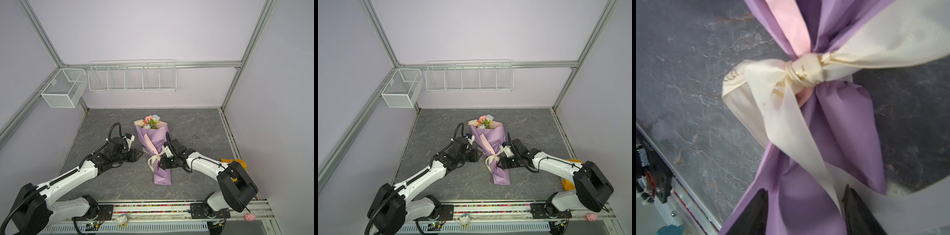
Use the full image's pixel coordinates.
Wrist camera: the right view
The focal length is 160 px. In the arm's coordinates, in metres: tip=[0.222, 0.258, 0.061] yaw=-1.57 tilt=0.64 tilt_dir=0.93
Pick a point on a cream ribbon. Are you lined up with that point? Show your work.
Cream ribbon: pixel (807, 69)
Going straight down, the gripper lands at: (834, 162)
Gap right in the image ~ 0.008 m, ignoring height (the point only appears left of the landing spot because of the viewpoint)
Gap up in the image ~ 0.067 m
Image right, in the arm's axes = (cos(yaw), sin(yaw)) = (cos(-1.57), sin(-1.57)) = (0.001, -1.000)
Image up, in the arm's axes = (-sin(yaw), cos(yaw)) = (1.000, 0.001)
Move = gap right * image right + gap up * image up = 0.008 * (0.001, -1.000) + 0.067 * (1.000, 0.001) = (0.067, -0.008) m
New position = tip + move = (0.222, 0.258) + (0.067, -0.008) = (0.289, 0.250) m
Length of the move = sqrt(0.067**2 + (-0.008)**2) = 0.067 m
Lined up (within 0.02 m)? 0.067 >= 0.02, so no
